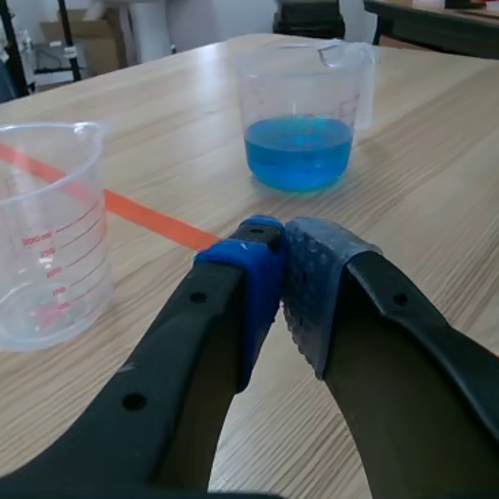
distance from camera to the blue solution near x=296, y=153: 36.7cm.
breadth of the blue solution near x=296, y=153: 7.2cm.
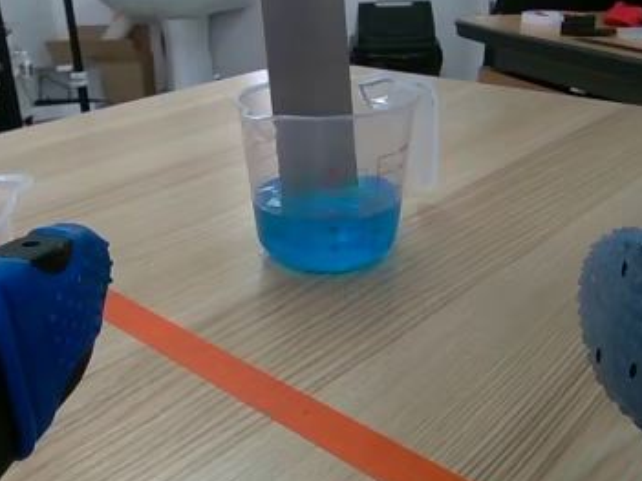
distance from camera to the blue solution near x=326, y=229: 35.9cm.
